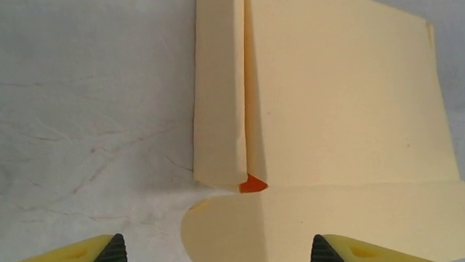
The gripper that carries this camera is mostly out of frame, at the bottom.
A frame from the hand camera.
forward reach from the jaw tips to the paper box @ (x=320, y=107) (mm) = 79
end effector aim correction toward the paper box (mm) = 47 right, 7 up
